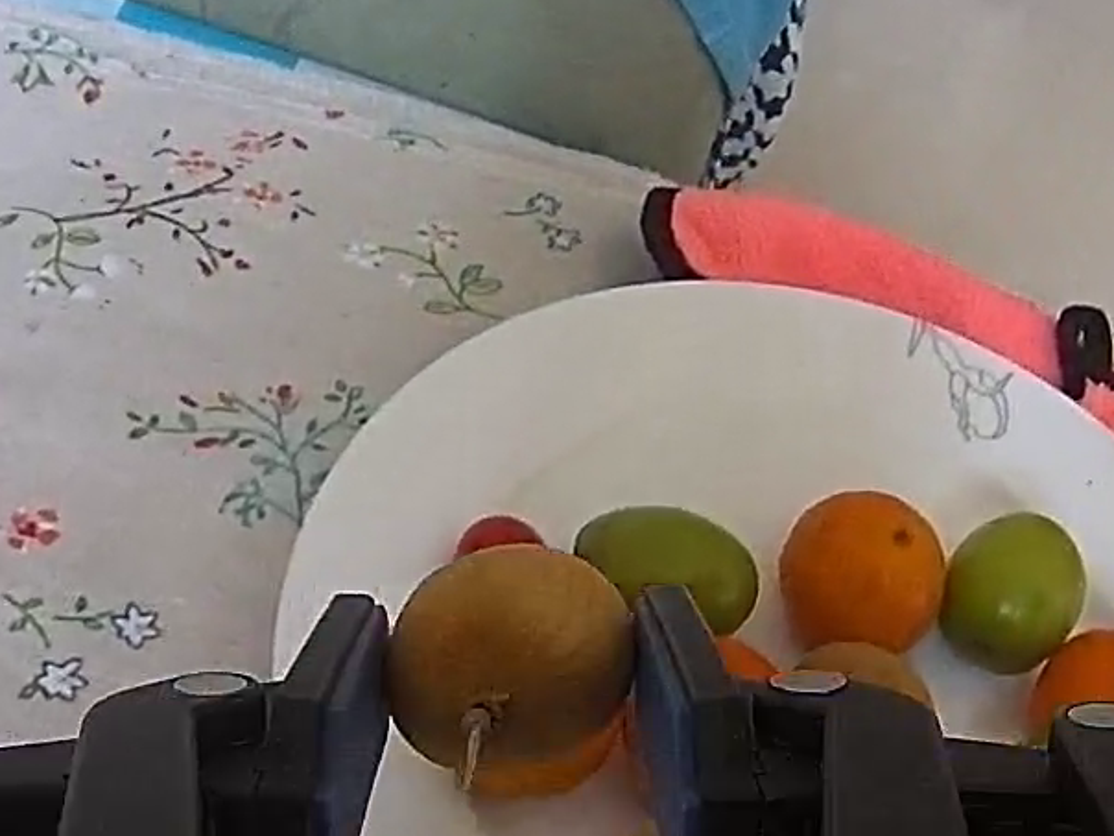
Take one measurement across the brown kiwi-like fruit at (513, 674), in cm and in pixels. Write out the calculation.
Physical size ~ 2.3 cm
Opposite edges: (473, 555), (542, 757)
Apparent size = sqrt((542 - 473)**2 + (757 - 555)**2) = 213 px
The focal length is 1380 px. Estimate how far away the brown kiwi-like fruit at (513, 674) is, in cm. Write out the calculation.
Distance from the camera = focal length * physical size / apparent size = 1380 * 2.3 / 213 = 14.9 cm
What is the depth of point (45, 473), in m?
0.271
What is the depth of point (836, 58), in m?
1.167
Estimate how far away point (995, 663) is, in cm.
26.1
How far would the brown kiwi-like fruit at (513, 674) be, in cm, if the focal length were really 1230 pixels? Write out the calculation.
Distance from the camera = focal length * physical size / apparent size = 1230 * 2.3 / 213 = 13.3 cm
